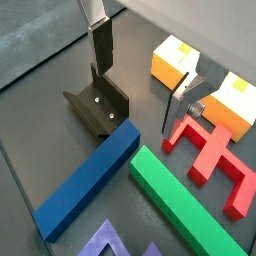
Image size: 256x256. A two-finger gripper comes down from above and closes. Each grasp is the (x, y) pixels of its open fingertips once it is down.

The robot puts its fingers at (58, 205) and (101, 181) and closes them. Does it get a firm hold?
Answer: No

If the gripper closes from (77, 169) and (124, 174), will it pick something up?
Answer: Yes

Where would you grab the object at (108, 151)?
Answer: [[82, 159], [105, 200]]

